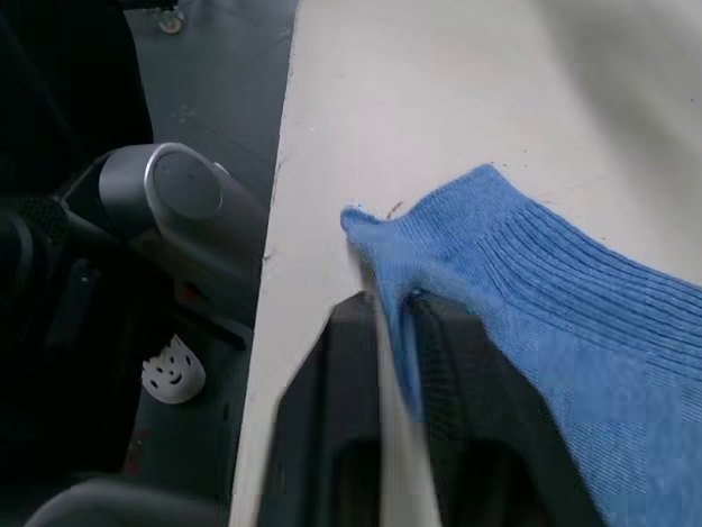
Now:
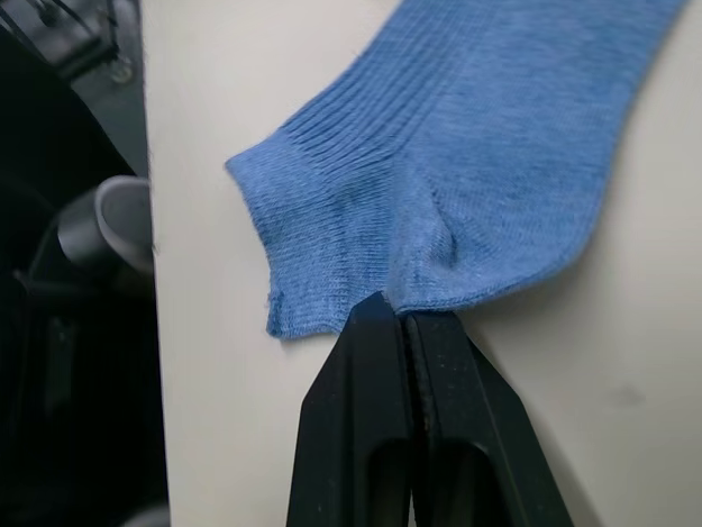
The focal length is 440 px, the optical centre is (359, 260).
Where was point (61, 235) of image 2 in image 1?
[103, 175]
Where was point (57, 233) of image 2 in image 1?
[100, 171]
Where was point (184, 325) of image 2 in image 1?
[281, 344]
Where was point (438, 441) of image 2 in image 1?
on the gripper
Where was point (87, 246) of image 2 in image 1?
[123, 195]
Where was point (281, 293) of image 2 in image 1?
moved
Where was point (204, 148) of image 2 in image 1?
[337, 187]
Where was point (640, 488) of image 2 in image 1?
out of view
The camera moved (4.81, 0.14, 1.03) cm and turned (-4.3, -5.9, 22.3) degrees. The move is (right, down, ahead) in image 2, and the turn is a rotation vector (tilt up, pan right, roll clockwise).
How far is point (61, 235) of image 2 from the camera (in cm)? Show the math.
Same point in image 1: (103, 175)
Lens distortion: small
With the camera's turn undone = (103, 175) rotated by (4.3, 5.9, -22.3) degrees = (139, 238)
Shift in x = 139 - 61 = 78 px
Pixels from centre = 139 - 359 = -220 px
Depth = (focal length * move right - pixels from centre * move ahead) / shift = (440 * 4.81 - (-220) * 1.03) / 78 = (2116.4 - (-226.6)) / 78 = 2343 / 78 = 30.0 cm
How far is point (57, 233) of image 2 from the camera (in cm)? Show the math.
Same point in image 1: (100, 171)
Lens distortion: small
With the camera's turn undone = (100, 171) rotated by (4.3, 5.9, -22.3) degrees = (135, 235)
Shift in x = 135 - 57 = 78 px
Pixels from centre = 135 - 359 = -224 px
Depth = (focal length * move right - pixels from centre * move ahead) / shift = (440 * 4.81 - (-224) * 1.03) / 78 = (2116.4 - (-230.72)) / 78 = 2347.12 / 78 = 30.1 cm
